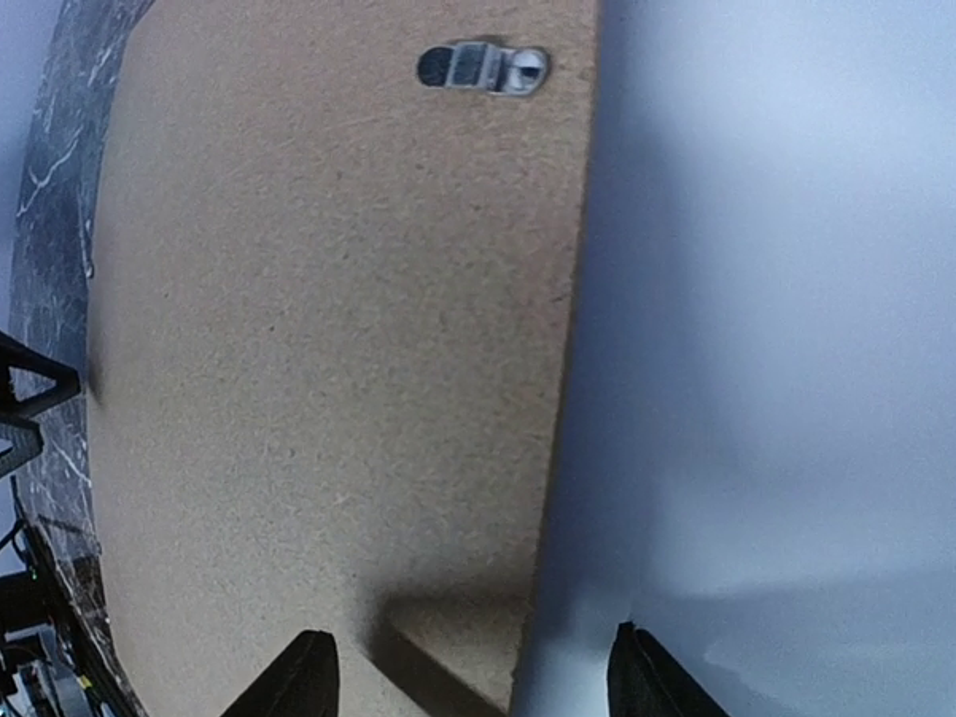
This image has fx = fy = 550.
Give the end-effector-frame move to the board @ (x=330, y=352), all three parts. left: 3.2 centimetres, up: 4.2 centimetres, forward: 4.7 centimetres
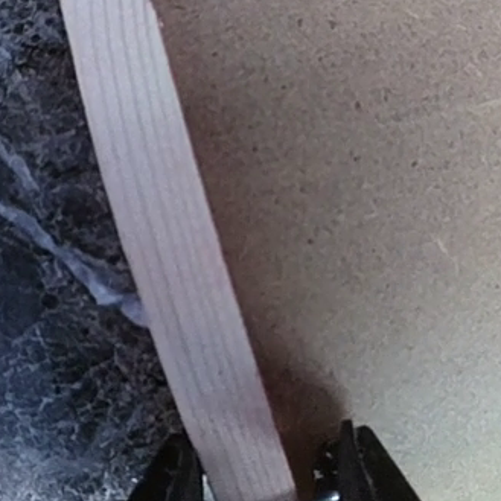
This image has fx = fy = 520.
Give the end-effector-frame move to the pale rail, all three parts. left: 2.1 centimetres, up: 5.6 centimetres, forward: 1.4 centimetres
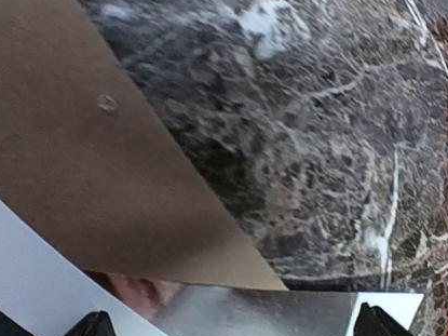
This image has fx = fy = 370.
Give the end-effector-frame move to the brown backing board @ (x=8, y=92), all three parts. left: 6.2 centimetres, up: 6.2 centimetres, forward: 2.3 centimetres
